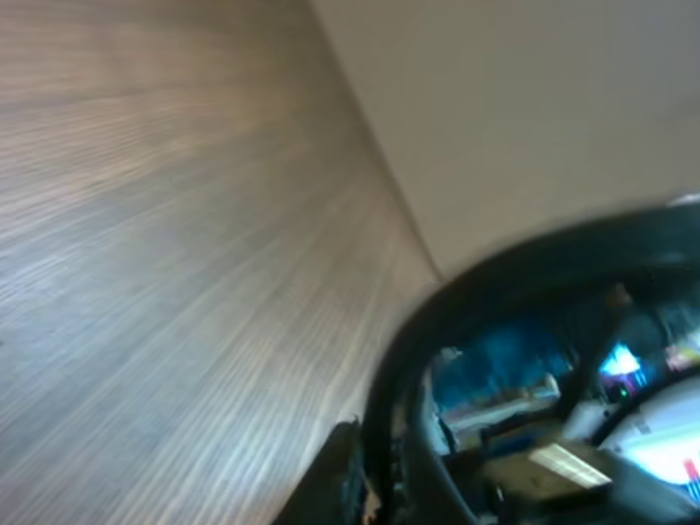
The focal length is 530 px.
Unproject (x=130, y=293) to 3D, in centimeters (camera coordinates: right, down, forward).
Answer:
(-11.8, 1.7, 29.1)

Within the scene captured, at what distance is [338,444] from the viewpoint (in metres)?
0.083

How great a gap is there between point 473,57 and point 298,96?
339 mm

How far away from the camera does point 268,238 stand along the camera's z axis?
443 mm

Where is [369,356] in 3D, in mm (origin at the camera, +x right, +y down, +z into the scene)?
(21, 96, 540)

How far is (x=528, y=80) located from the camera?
0.799 m

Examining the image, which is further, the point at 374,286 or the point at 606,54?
the point at 606,54

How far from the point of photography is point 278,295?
42.6 centimetres

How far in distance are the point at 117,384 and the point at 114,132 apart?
152mm

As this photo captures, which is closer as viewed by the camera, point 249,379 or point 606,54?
point 249,379

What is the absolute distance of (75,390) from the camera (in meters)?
0.243

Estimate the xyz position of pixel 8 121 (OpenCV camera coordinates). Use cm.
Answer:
(-16.3, -6.8, 26.1)

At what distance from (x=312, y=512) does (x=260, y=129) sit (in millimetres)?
468

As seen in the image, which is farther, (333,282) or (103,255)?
(333,282)

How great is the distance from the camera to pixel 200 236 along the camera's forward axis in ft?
1.188

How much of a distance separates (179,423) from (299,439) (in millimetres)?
116

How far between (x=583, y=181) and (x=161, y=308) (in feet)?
2.438

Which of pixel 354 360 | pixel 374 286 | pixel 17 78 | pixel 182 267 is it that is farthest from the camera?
pixel 374 286

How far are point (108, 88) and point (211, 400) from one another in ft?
0.658

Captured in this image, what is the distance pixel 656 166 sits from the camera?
2.671ft

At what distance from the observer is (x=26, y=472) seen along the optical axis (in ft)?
0.697

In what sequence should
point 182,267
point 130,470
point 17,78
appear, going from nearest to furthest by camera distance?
1. point 130,470
2. point 17,78
3. point 182,267

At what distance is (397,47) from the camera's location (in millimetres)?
819
